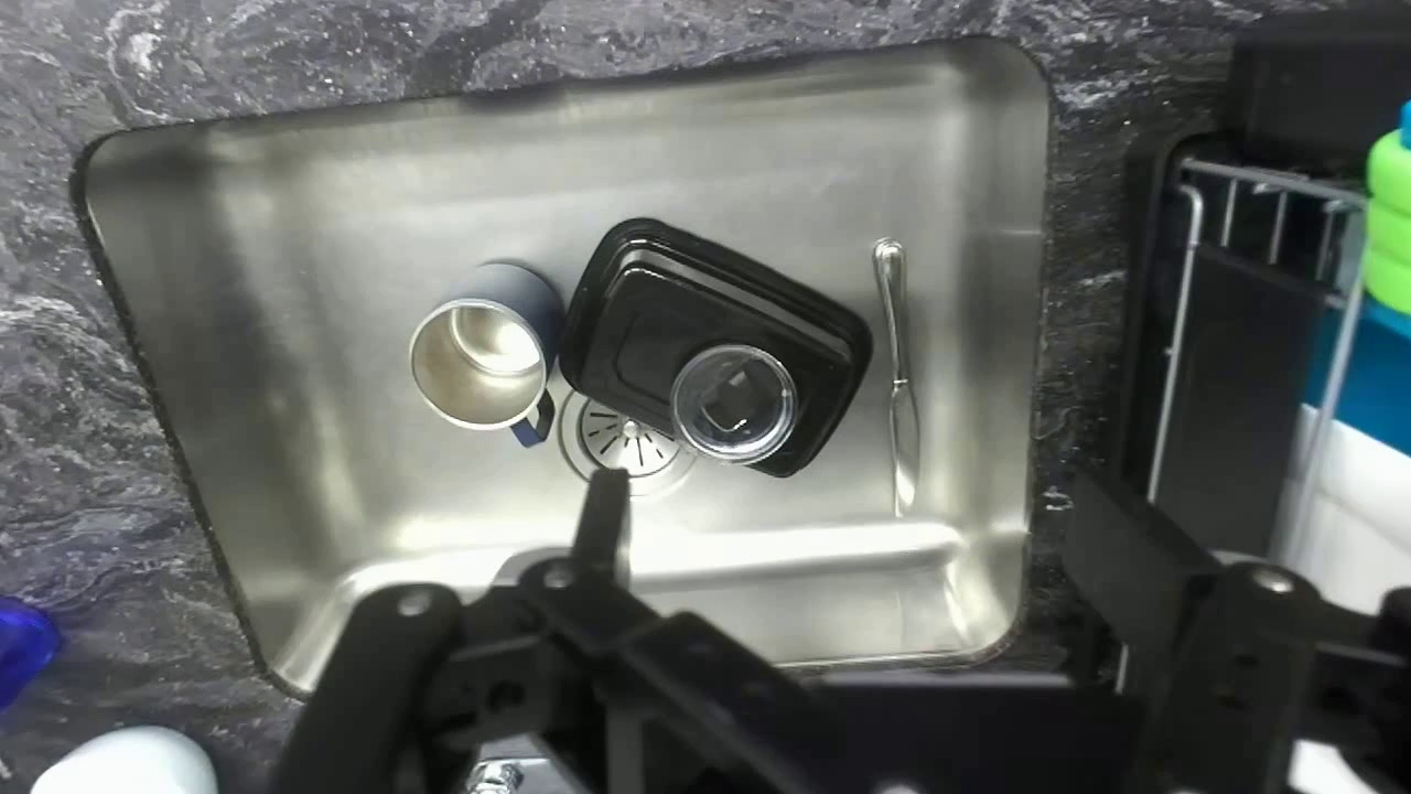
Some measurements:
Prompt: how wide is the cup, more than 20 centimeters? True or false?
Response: False

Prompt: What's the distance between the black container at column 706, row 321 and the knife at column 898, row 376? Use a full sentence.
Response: The black container and the knife sit about 16.5 centimeters from each other.

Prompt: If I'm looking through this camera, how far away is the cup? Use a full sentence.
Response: The cup has a depth from the camera of 54.5 centimeters.

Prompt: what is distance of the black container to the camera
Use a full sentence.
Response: Measured from the camera, the black container is 55.5 centimeters away.

